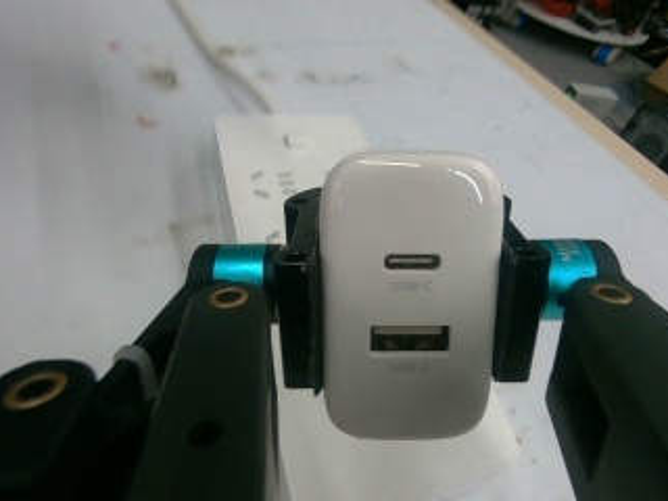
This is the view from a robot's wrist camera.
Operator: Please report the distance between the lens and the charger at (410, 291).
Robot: 3.1 inches.
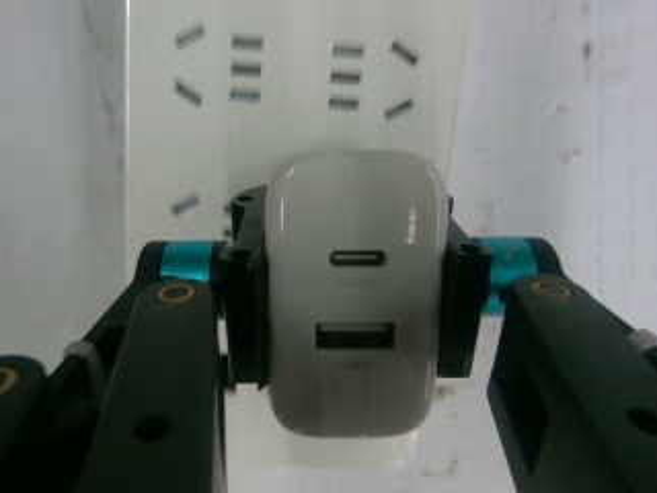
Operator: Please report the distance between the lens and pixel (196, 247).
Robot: 2.9 inches.
